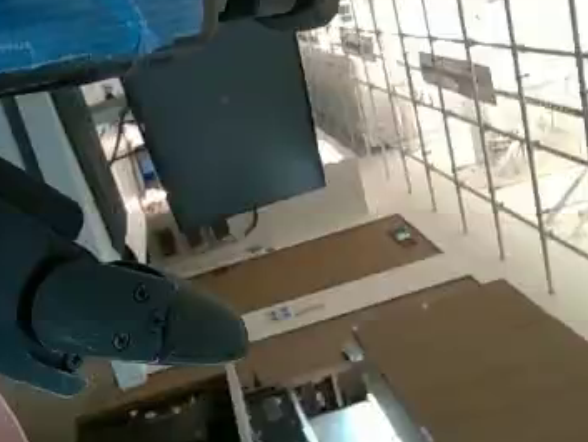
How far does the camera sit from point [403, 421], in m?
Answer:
2.96
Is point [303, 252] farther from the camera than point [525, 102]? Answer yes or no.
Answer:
yes
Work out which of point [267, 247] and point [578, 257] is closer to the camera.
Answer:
point [578, 257]
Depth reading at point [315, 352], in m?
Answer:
3.51
